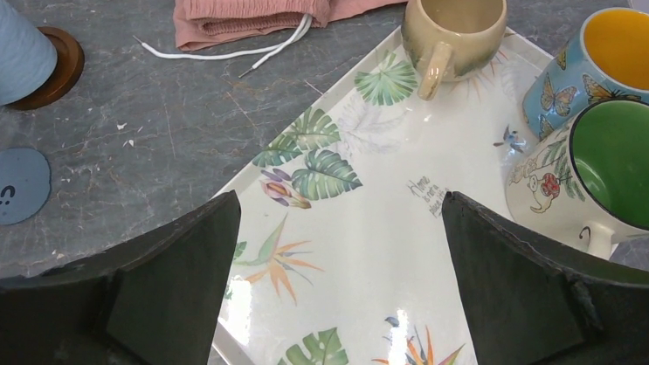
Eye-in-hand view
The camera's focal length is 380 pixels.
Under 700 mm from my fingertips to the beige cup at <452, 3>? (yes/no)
Yes.

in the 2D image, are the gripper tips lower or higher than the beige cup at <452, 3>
Lower.

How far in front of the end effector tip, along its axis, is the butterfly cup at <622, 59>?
199 mm.

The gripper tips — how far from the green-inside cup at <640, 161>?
300 mm.

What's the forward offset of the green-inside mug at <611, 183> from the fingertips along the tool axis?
121 mm.

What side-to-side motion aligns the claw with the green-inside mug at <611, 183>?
253 mm to the right.

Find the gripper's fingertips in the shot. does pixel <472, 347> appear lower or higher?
Lower.

